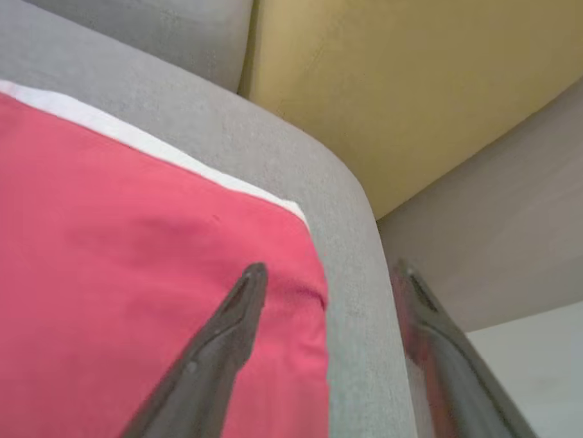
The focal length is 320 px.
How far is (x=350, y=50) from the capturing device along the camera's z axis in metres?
0.33

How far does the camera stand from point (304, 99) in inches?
14.84

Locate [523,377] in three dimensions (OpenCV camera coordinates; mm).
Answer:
(434, 295, 522)

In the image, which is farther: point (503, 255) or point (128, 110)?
point (503, 255)

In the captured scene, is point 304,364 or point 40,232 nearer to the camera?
point 40,232

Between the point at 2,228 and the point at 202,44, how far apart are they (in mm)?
302

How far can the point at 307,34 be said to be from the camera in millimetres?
347

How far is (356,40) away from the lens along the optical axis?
1.045 feet

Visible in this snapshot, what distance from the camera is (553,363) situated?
1.605 ft

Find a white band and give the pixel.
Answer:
[143,143]

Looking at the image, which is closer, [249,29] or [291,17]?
[291,17]

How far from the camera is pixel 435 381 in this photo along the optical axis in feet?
0.21

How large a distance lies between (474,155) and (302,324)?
421 mm

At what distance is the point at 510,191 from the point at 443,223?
0.11 m

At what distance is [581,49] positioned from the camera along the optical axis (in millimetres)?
308

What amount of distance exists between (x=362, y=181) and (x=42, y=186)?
0.39 meters

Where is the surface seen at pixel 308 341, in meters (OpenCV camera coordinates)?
(0.010, 0.073, 0.183)

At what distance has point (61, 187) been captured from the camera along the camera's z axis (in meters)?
0.17

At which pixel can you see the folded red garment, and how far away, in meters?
(74,258), 0.154 meters
